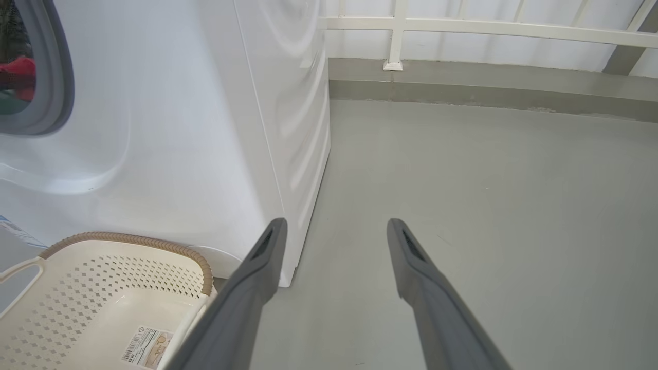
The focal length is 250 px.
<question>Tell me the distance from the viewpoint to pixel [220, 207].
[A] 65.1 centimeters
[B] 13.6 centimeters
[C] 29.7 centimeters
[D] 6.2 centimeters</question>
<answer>C</answer>
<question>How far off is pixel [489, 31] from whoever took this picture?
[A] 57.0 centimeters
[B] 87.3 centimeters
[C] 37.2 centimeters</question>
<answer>B</answer>
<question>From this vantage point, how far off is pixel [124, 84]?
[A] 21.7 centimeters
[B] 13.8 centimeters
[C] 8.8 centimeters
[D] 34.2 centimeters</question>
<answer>A</answer>
